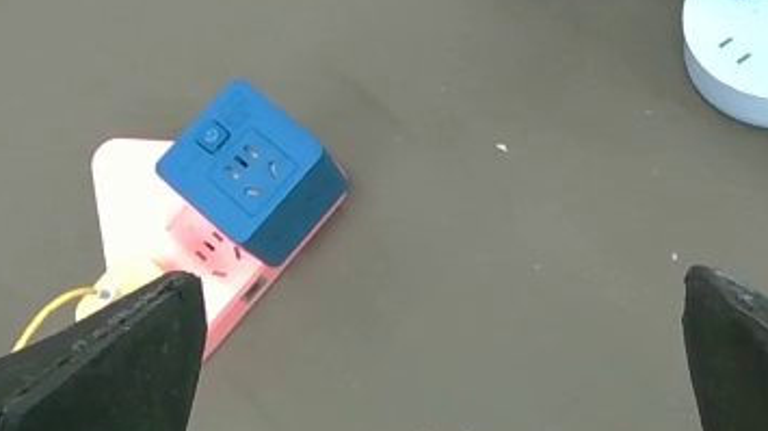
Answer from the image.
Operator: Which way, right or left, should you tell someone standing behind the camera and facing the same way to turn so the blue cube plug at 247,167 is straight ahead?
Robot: left
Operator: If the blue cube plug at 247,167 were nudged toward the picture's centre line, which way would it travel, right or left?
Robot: right
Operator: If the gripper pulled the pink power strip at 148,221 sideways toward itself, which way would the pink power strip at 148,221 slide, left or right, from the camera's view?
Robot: right
